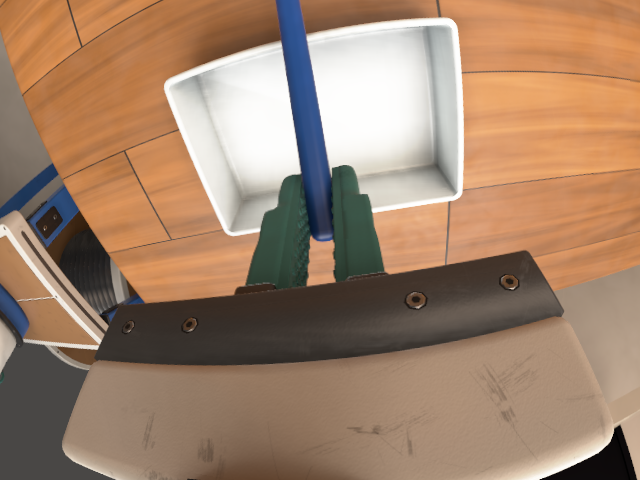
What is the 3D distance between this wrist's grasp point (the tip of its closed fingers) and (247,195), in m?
0.164

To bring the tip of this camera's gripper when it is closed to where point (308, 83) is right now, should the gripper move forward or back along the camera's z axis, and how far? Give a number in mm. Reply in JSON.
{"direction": "back", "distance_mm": 21}

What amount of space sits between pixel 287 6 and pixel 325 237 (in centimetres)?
12.0

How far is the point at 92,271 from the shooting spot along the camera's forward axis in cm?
63.5

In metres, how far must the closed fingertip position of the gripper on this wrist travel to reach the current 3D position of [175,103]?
0.129

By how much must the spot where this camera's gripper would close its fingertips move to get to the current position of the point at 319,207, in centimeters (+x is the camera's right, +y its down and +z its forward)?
(-0.1, 1.2, -1.9)

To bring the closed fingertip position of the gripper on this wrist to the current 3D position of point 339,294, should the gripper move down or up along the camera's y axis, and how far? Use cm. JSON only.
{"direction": "down", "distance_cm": 3.7}

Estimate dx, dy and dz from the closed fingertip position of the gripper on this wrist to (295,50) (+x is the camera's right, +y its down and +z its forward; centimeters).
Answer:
(-1.2, -6.4, -2.2)

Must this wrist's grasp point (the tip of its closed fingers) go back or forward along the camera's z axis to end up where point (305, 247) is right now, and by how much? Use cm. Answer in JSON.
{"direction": "back", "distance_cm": 2.7}

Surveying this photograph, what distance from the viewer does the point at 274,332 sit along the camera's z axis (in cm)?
6.1

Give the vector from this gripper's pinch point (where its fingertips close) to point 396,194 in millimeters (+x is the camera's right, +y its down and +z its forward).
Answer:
(62, -12, 98)

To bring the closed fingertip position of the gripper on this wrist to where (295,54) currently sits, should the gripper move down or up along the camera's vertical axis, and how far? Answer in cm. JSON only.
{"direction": "up", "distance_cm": 6.2}

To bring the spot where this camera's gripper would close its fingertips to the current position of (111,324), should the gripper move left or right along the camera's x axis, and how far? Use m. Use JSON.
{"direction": "left", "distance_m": 0.059}

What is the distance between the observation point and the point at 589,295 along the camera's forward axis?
1070 mm

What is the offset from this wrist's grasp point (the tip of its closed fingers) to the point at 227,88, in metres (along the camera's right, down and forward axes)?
(-0.078, -0.101, 0.081)

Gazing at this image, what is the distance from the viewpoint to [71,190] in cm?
29.5

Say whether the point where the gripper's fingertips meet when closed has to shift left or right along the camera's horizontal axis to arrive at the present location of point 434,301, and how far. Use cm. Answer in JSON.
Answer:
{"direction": "right", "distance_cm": 2.2}

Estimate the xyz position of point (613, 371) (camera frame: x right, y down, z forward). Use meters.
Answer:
(1.176, 0.527, 0.772)
